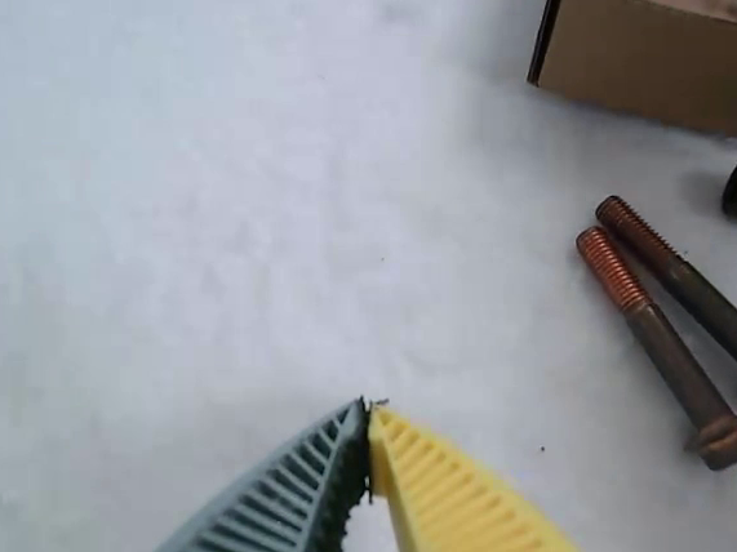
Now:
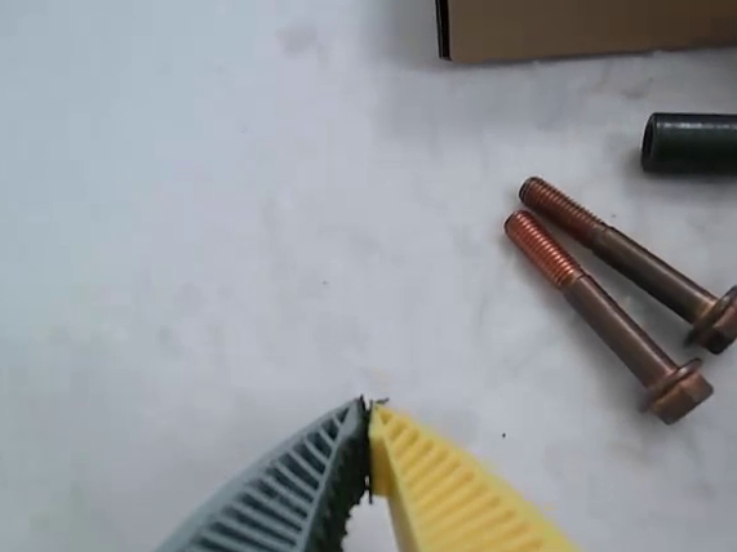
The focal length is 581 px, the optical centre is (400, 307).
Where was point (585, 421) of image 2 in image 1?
[630, 453]
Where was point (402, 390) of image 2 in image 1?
[445, 387]
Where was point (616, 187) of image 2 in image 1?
[693, 224]
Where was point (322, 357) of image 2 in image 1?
[367, 340]
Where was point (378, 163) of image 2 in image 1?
[454, 155]
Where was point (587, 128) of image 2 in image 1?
[672, 159]
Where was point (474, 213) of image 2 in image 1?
[545, 223]
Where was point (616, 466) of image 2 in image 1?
[656, 505]
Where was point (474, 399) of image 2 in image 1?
[519, 410]
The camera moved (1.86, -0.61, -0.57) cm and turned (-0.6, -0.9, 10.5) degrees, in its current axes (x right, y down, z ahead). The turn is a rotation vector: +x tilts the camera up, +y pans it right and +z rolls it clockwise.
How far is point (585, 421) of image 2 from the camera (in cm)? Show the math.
Match in image 1: (630, 453)
Lens distortion: small
With the camera's turn undone = (630, 453) rotated by (0.6, 0.9, -10.5) degrees = (662, 402)
Disparity in x = 662 - 585 = 77 px
Pixels from centre = 662 - 400 = 262 px
Depth = (focal length * move right - pixels from centre * move ahead) / disparity = (581 * 1.86 - 262 * (-0.57)) / 77 = (1080.66 - (-149.34)) / 77 = 1230 / 77 = 16.0 cm
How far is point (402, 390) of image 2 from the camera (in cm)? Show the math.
Match in image 1: (445, 387)
Lens distortion: small
With the camera's turn undone = (445, 387) rotated by (0.6, 0.9, -10.5) degrees = (467, 371)
Disparity in x = 467 - 402 = 65 px
Pixels from centre = 467 - 400 = 67 px
Depth = (focal length * move right - pixels from centre * move ahead) / disparity = (581 * 1.86 - 67 * (-0.57)) / 65 = (1080.66 - (-38.19)) / 65 = 1118.85 / 65 = 17.2 cm
